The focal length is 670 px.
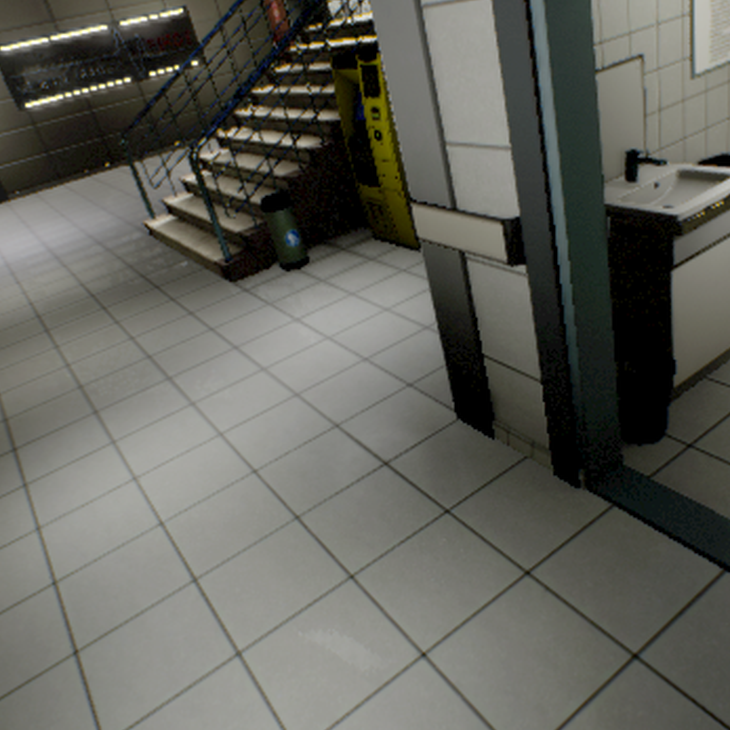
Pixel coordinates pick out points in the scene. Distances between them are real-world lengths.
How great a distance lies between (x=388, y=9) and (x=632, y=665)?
246cm

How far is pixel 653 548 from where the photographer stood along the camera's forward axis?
247cm

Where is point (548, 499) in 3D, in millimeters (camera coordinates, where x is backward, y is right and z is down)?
(-2835, 797, 572)

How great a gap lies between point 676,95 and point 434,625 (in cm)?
284

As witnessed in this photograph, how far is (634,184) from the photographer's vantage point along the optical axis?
3.08 meters

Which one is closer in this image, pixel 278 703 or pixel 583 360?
pixel 278 703

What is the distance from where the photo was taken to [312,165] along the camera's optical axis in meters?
6.42

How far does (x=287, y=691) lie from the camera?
93.7 inches

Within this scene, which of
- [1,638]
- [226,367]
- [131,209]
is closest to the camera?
[1,638]

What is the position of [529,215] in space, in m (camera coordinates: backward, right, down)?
(-2.34, 0.59, -0.53)

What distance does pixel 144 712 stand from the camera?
2466mm

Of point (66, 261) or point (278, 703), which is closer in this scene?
point (278, 703)

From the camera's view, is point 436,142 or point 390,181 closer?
point 436,142

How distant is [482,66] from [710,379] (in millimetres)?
1999

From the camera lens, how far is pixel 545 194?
2221 millimetres

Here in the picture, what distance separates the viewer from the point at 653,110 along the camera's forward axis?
3266mm

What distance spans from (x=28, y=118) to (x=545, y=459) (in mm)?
12689

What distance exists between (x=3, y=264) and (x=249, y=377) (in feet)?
18.9

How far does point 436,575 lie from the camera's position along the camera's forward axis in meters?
2.64

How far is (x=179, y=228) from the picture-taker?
24.9ft

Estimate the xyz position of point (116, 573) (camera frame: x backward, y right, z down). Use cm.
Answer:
(-315, -109, 93)

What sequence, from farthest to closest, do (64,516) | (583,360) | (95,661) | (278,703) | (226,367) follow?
(226,367) → (64,516) → (95,661) → (583,360) → (278,703)

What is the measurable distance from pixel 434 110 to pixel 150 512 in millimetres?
2355
